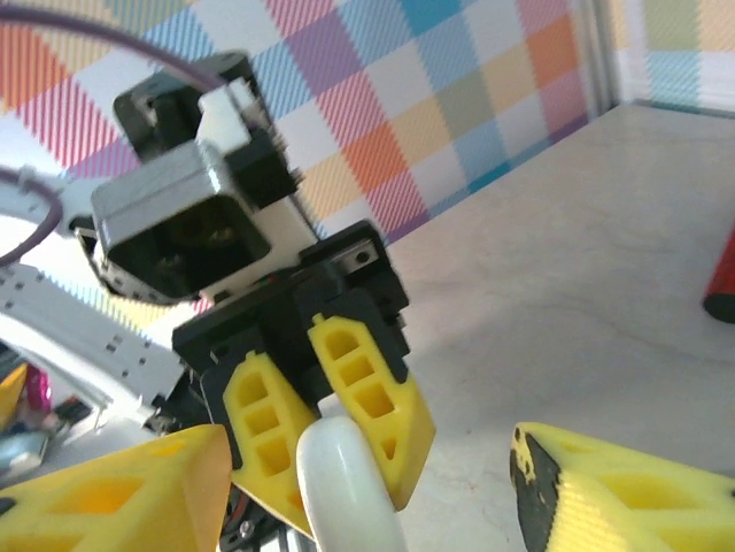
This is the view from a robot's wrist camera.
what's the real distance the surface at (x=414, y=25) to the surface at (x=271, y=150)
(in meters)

That's roughly 0.633 meters.

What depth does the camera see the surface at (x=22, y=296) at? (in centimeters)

I'd estimate 35.5 centimeters.

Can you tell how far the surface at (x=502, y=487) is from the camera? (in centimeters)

It's about 37.7 centimeters away.

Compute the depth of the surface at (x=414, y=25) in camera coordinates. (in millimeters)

It's roughly 664 millimeters from the lens.

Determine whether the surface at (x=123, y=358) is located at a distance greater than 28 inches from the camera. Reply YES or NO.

NO

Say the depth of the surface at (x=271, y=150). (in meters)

Looks like 0.137 meters.

